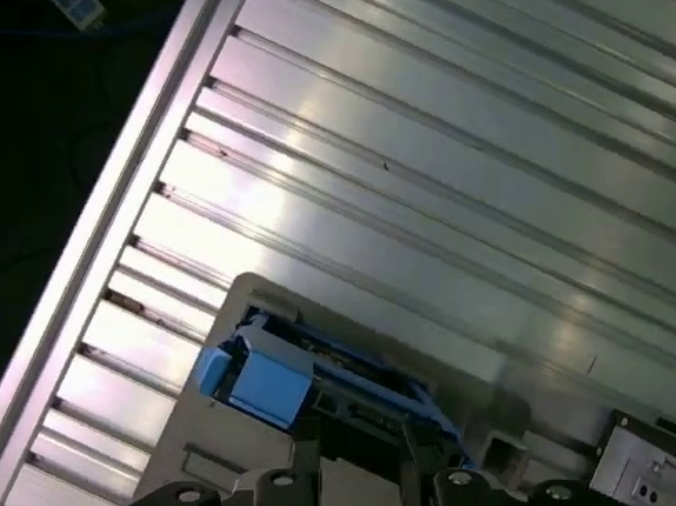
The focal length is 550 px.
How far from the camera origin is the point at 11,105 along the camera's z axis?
1152mm

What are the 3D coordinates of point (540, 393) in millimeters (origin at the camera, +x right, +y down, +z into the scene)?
(137, 95, 377)

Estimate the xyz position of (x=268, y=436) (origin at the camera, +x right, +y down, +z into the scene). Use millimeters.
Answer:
(-45, 118, 358)

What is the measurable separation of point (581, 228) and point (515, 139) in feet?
0.250

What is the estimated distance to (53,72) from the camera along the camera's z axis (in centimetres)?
115.7

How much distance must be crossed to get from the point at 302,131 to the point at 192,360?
0.172 metres

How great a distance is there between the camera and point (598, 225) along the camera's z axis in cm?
38.0

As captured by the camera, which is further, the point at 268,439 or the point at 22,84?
the point at 22,84

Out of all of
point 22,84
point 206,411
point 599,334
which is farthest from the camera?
point 22,84

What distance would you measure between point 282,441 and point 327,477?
0.123 feet

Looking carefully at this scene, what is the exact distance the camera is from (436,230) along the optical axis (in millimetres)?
375

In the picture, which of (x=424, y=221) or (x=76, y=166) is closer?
(x=424, y=221)

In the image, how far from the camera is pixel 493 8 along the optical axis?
37.8 cm

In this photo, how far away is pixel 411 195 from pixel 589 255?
0.431 ft

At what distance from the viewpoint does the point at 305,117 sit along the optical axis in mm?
372

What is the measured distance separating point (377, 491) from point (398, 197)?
195 millimetres

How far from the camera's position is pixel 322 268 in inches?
14.71

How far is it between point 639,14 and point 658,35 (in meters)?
0.020

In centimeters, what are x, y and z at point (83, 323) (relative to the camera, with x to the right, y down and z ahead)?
(-17.0, 4.7, 36.4)

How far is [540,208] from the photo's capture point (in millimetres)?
378

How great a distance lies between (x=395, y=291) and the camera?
37.5 centimetres

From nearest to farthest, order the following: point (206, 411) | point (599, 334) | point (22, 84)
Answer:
point (206, 411) → point (599, 334) → point (22, 84)
